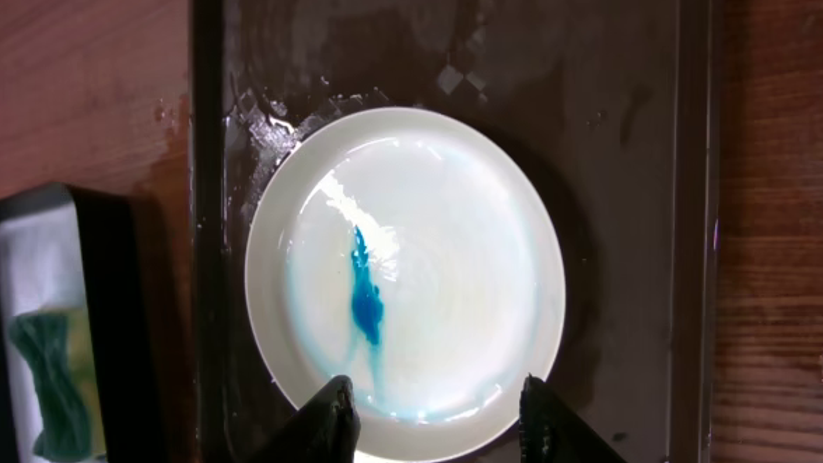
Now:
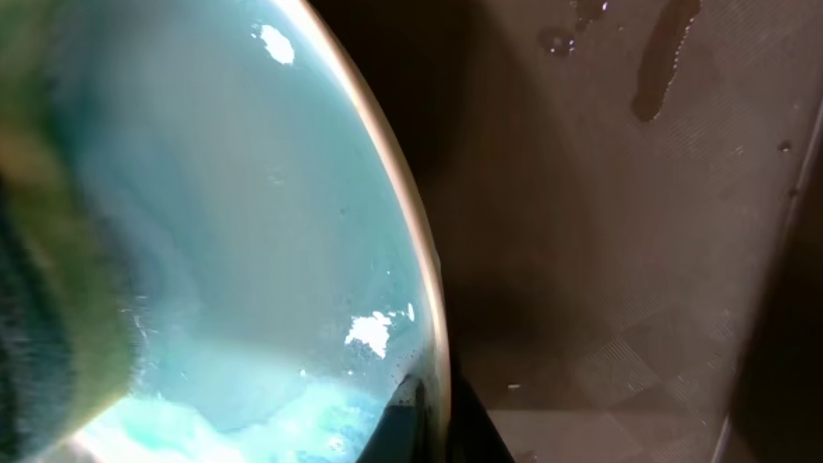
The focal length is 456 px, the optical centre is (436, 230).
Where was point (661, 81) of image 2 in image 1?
[626, 127]
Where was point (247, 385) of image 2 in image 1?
[441, 261]
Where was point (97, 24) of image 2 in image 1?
[418, 104]
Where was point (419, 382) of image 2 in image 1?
on the gripper
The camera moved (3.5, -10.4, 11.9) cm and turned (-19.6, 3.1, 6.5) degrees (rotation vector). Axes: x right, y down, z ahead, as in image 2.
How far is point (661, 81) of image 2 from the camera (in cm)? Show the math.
In image 1: (626, 127)
Lens distortion: small
With the camera's turn undone = (626, 127) rotated by (19.6, -3.1, -6.5) degrees = (601, -78)
Parallax in y = -78 − 81 = -159 px
Pixels from centre = -78 − 230 = -308 px
Depth = (focal length × move down − pixels from centre × move ahead) ÷ parallax = (456 × (-10.4) − (-308) × 11.9) ÷ (-159) = (-4742.4 − (-3665.2)) ÷ (-159) = -1077.2 ÷ (-159) = 6.8 cm
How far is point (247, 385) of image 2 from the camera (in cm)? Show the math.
In image 1: (441, 261)
Lens distortion: small
With the camera's turn undone = (441, 261) rotated by (19.6, -3.1, -6.5) degrees = (410, 103)
Parallax in y = 103 − 385 = -282 px
Pixels from centre = 103 − 230 = -127 px
Depth = (focal length × move down − pixels from centre × move ahead) ÷ parallax = (456 × (-10.4) − (-127) × 11.9) ÷ (-282) = (-4742.4 − (-1511.3)) ÷ (-282) = -3231.1 ÷ (-282) = 11.5 cm
